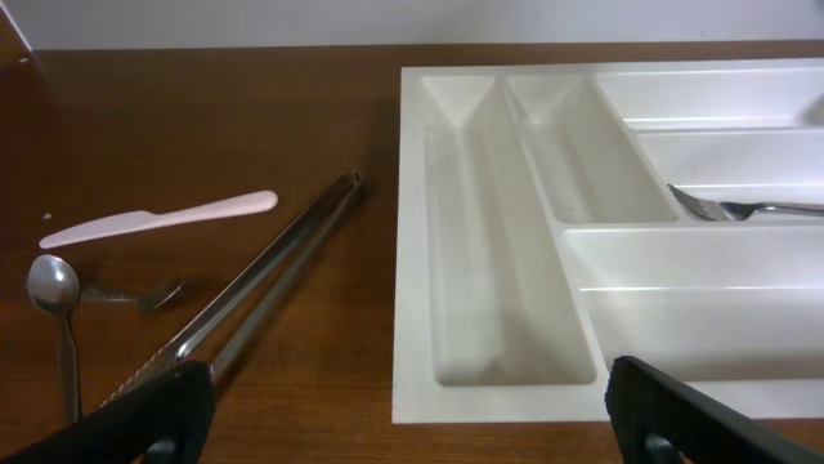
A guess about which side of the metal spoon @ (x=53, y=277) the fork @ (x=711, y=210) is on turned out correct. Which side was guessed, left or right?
Right.
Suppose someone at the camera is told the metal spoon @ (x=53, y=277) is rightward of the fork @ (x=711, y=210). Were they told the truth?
No.
